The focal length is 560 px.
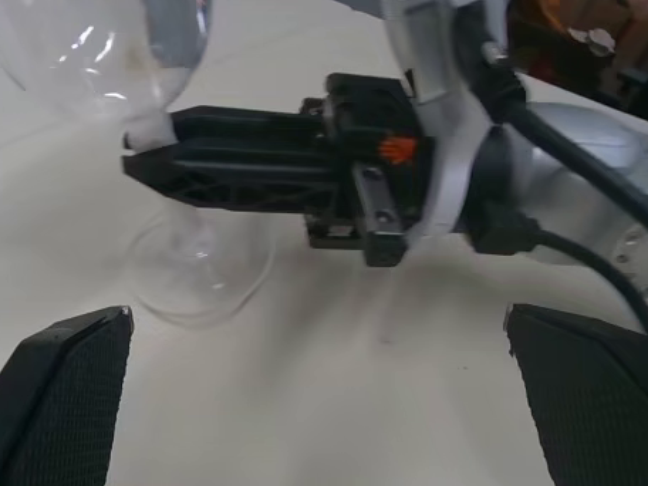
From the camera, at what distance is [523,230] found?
0.212 meters

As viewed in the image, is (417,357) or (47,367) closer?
(47,367)

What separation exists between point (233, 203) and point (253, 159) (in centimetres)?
1.8

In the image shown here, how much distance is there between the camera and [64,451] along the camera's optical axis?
68 mm

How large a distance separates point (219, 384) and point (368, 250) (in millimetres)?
90

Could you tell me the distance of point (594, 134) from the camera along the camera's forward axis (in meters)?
0.224

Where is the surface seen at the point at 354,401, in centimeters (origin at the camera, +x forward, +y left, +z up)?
(23.7, -1.3, -6.8)

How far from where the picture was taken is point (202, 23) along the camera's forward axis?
0.567 feet

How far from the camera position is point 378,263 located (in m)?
0.184

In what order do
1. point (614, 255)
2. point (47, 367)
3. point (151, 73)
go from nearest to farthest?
point (47, 367)
point (151, 73)
point (614, 255)

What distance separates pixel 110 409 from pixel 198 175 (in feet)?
0.373

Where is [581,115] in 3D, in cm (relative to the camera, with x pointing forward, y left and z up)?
(23.1, -10.1, 5.0)

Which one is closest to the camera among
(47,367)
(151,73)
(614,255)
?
(47,367)

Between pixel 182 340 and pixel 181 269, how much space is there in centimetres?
4.3

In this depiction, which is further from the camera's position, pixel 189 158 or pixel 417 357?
pixel 417 357

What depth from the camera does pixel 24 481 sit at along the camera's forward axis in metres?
0.058

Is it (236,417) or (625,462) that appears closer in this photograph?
(625,462)

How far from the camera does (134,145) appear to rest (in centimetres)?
18.7

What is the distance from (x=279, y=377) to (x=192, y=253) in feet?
0.265

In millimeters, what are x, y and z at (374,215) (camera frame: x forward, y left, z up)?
(180, -16, 9)

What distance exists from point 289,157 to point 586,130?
116mm

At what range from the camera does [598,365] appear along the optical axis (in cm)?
7.9

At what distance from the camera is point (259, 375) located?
233 mm
